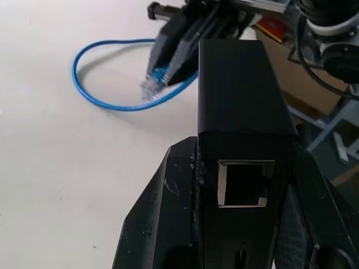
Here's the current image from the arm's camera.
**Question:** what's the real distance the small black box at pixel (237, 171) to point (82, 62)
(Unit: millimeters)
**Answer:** The distance is about 343 millimeters.

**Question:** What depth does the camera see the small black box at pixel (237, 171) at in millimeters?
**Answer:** Roughly 74 millimeters.

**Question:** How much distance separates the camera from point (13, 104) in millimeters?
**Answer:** The depth is 303 millimeters.

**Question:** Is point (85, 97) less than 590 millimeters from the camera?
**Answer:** Yes.

